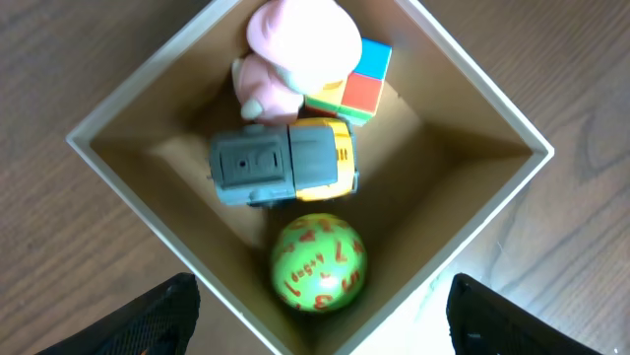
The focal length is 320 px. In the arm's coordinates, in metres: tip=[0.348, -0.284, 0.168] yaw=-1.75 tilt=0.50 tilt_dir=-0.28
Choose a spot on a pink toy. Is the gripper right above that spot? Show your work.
Pink toy: at (302, 31)
Spot straight below the gripper: (306, 238)
Error right in the picture ≈ -0.004 m
Error up in the picture ≈ 0.117 m
Picture right, in the arm's axes = (cos(yaw), sin(yaw)) = (cos(-1.75), sin(-1.75)) = (-0.178, -0.984)
Picture up, in the arm's axes = (-sin(yaw), cos(yaw)) = (0.984, -0.178)
Move = error right × picture right + error up × picture up = -0.004 × (-0.178, -0.984) + 0.117 × (0.984, -0.178) = (0.116, -0.017) m
Goal = tip + move = (0.348, -0.284) + (0.116, -0.017) = (0.464, -0.301) m
Length of the move = √(0.116² + (-0.017)²) = 0.117 m
Lined up (within 0.02 m)? 0.117 ≥ 0.02, so no
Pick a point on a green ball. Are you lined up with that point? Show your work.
Green ball: at (318, 254)
Spot straight below the gripper: (306, 238)
Error right in the picture ≈ 0.008 m
Error up in the picture ≈ -0.010 m
Picture right, in the arm's axes = (cos(yaw), sin(yaw)) = (cos(-1.75), sin(-1.75)) = (-0.178, -0.984)
Picture up, in the arm's axes = (-sin(yaw), cos(yaw)) = (0.984, -0.178)
Move = error right × picture right + error up × picture up = 0.008 × (-0.178, -0.984) + (-0.010) × (0.984, -0.178) = (-0.011, -0.006) m
Goal = tip + move = (0.348, -0.284) + (-0.011, -0.006) = (0.337, -0.290) m
Length of the move = √((-0.011)² + (-0.006)²) = 0.013 m
Lined up (within 0.02 m)? 0.013 < 0.02, so yes
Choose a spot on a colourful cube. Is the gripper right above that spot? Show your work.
Colourful cube: at (348, 98)
Spot straight below the gripper: (306, 238)
Error right in the picture ≈ 0.028 m
Error up in the picture ≈ 0.093 m
Picture right, in the arm's axes = (cos(yaw), sin(yaw)) = (cos(-1.75), sin(-1.75)) = (-0.178, -0.984)
Picture up, in the arm's axes = (-sin(yaw), cos(yaw)) = (0.984, -0.178)
Move = error right × picture right + error up × picture up = 0.028 × (-0.178, -0.984) + 0.093 × (0.984, -0.178) = (0.087, -0.044) m
Goal = tip + move = (0.348, -0.284) + (0.087, -0.044) = (0.435, -0.328) m
Length of the move = √(0.087² + (-0.044)²) = 0.097 m
Lined up (within 0.02 m)? 0.097 ≥ 0.02, so no
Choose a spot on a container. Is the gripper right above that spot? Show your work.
Container: at (454, 151)
Spot straight below the gripper: (306, 238)
Error right in the picture ≈ 0.125 m
Error up in the picture ≈ 0.064 m
Picture right, in the arm's axes = (cos(yaw), sin(yaw)) = (cos(-1.75), sin(-1.75)) = (-0.178, -0.984)
Picture up, in the arm's axes = (-sin(yaw), cos(yaw)) = (0.984, -0.178)
Move = error right × picture right + error up × picture up = 0.125 × (-0.178, -0.984) + 0.064 × (0.984, -0.178) = (0.041, -0.134) m
Goal = tip + move = (0.348, -0.284) + (0.041, -0.134) = (0.389, -0.418) m
Length of the move = √(0.041² + (-0.134)²) = 0.140 m
Lined up (within 0.02 m)? 0.140 ≥ 0.02, so no
